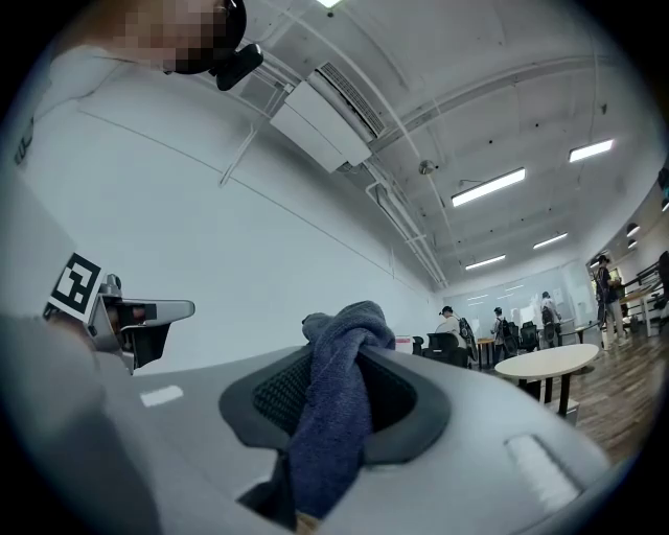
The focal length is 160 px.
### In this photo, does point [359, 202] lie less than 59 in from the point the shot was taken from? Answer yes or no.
No.

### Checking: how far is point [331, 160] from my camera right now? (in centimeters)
Around 152 cm.

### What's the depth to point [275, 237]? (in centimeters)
Around 114 cm.

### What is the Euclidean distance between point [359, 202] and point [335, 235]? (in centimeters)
Around 113 cm.

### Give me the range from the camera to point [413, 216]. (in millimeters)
Around 2420 mm.

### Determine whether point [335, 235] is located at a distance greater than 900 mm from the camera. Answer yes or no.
Yes.

